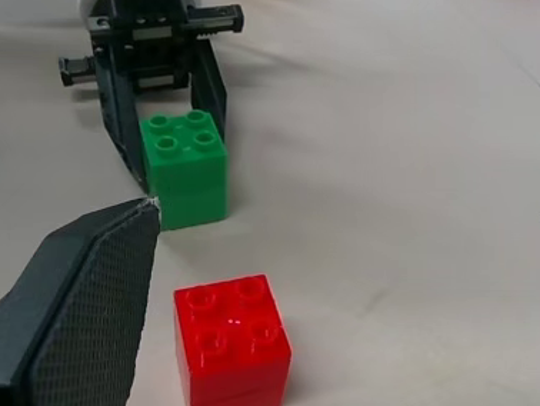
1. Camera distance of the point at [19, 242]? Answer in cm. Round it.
23 centimetres
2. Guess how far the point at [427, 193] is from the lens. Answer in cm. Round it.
27 centimetres
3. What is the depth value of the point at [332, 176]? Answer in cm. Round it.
27 centimetres
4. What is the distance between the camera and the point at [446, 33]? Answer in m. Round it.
0.39 metres
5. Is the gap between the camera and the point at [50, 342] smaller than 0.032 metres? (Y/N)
N
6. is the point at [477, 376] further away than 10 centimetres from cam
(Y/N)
Y
